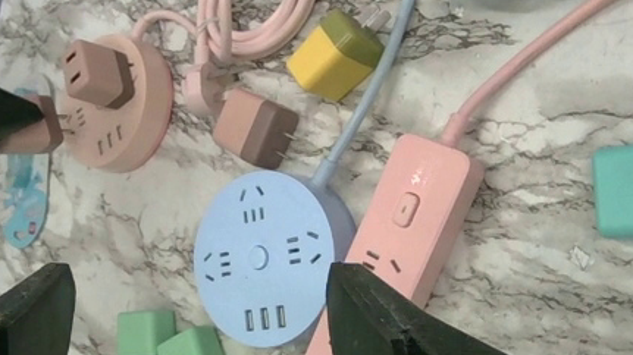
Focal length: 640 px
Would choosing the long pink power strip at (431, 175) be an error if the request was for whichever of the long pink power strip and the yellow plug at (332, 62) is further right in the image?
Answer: no
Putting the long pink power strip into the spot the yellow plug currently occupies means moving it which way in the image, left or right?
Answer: left
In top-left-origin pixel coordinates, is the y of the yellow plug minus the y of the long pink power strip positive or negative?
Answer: negative
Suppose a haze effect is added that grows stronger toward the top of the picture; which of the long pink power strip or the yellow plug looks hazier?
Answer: the yellow plug
